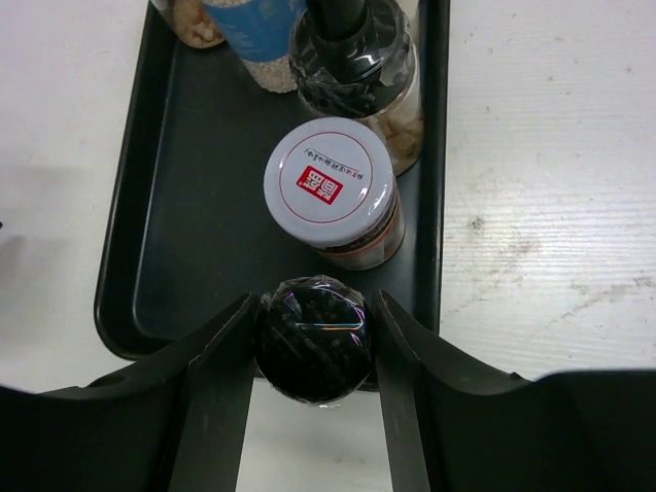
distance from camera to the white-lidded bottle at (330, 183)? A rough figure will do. 186 mm
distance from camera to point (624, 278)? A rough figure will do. 234 mm
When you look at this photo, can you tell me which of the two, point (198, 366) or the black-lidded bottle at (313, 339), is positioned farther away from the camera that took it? the black-lidded bottle at (313, 339)
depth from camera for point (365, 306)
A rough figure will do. 137 mm
